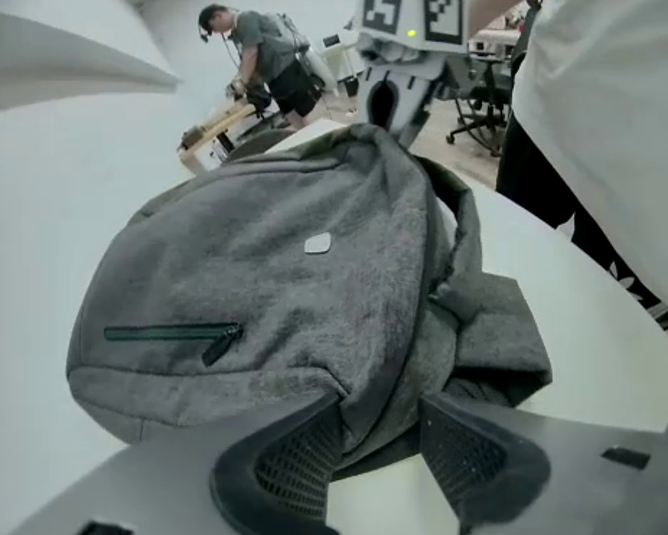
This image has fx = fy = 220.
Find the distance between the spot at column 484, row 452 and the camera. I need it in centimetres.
4.8 cm from the camera.
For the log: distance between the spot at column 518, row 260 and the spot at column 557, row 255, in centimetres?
3.7 cm or so.
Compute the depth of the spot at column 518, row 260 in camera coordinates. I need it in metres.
0.133 m from the camera.
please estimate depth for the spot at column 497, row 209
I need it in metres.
About 0.164 m from the camera.
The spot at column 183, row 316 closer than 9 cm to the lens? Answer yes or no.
No.
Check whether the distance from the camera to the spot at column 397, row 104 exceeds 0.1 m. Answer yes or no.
Yes.
